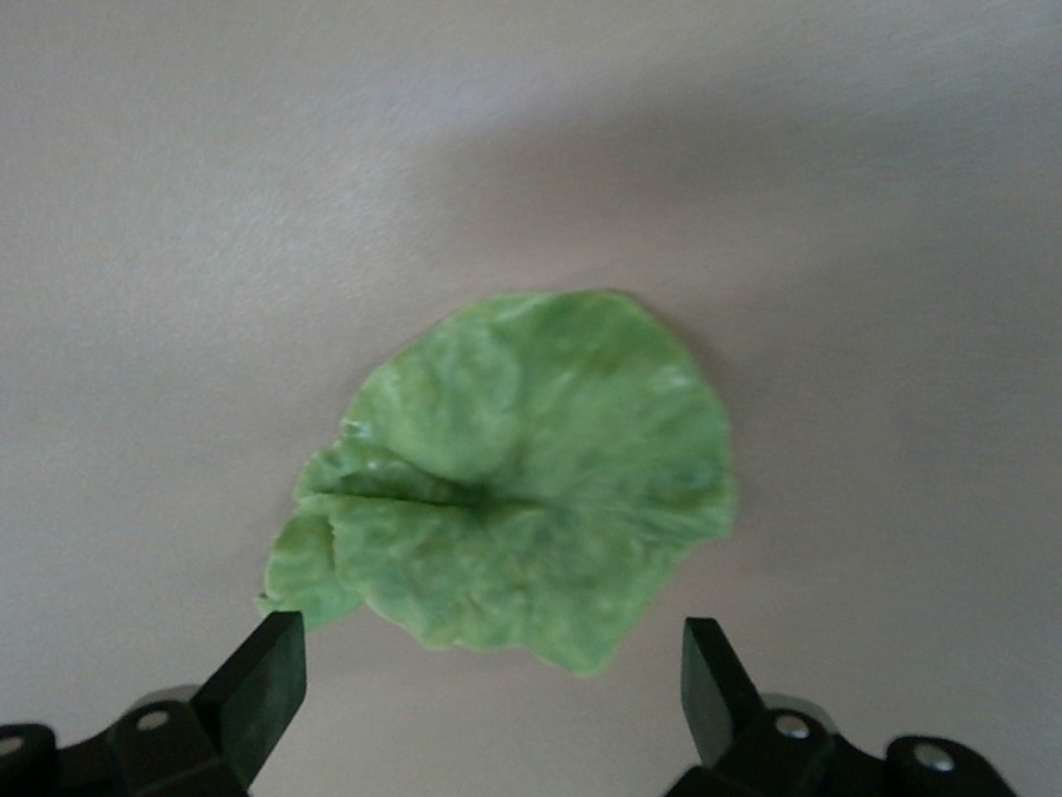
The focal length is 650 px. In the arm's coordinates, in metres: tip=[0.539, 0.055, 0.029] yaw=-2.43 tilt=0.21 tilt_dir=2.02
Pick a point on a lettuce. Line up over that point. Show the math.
Lettuce: pixel (516, 498)
Where the gripper would land: (504, 597)
Offset right in the picture ≈ 0.004 m
Offset up in the picture ≈ 0.029 m
Picture right, in the arm's axes = (cos(yaw), sin(yaw)) = (cos(-2.43), sin(-2.43)) = (-0.757, -0.653)
Picture up, in the arm's axes = (-sin(yaw), cos(yaw)) = (0.653, -0.757)
Move = offset right × picture right + offset up × picture up = 0.004 × (-0.757, -0.653) + 0.029 × (0.653, -0.757) = (0.016, -0.025) m
Goal = tip + move = (0.539, 0.055) + (0.016, -0.025) = (0.555, 0.030) m
Distance to move = √(0.016² + (-0.025)²) = 0.030 m
Lined up before moving (within 0.02 m)? 0.030 ≥ 0.02, so no
